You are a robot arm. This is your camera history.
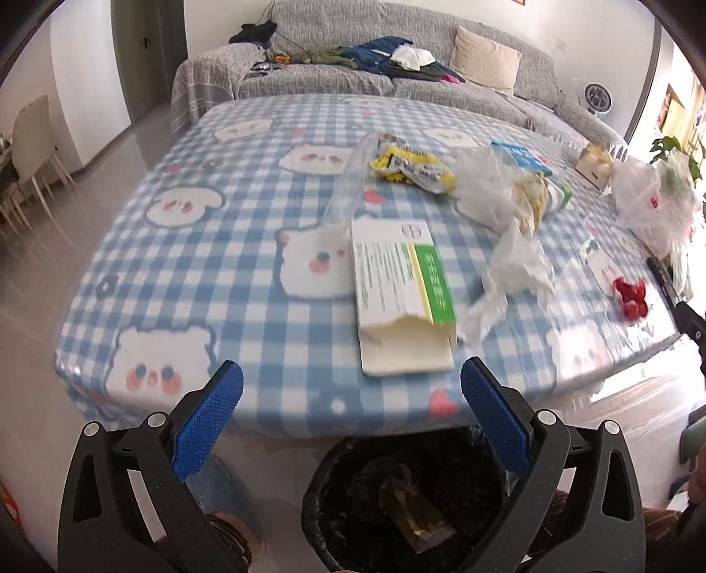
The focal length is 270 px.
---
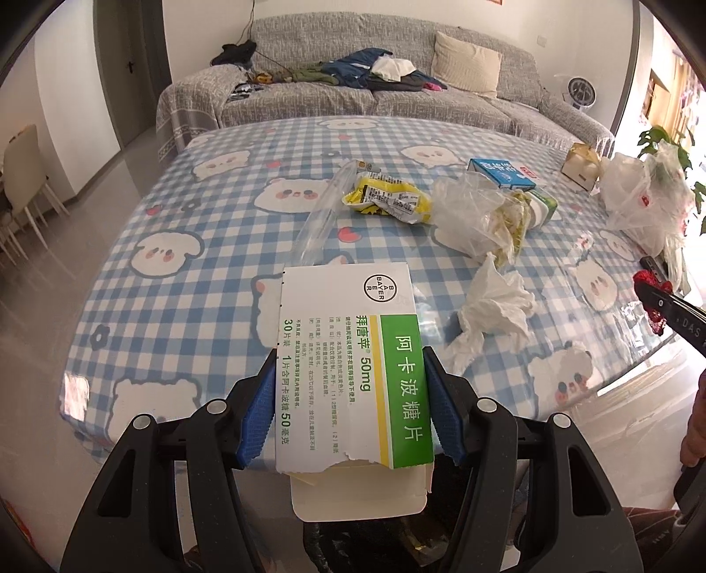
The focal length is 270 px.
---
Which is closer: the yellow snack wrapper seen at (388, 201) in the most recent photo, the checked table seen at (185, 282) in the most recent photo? The checked table.
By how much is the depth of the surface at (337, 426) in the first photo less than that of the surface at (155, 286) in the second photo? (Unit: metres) 0.071 metres.
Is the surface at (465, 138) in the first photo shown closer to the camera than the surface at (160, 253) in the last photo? No.
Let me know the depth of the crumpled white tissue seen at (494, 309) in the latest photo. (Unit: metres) 0.163 metres.
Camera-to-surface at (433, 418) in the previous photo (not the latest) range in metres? 0.151 metres.
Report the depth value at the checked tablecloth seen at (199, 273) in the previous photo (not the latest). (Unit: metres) 0.192 metres.
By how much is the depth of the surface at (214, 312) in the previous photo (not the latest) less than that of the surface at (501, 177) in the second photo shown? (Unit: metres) 0.104 metres.
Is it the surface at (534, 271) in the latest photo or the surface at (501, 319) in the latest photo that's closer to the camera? The surface at (501, 319) in the latest photo.
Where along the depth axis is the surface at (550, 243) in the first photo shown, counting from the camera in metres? 0.244 metres.
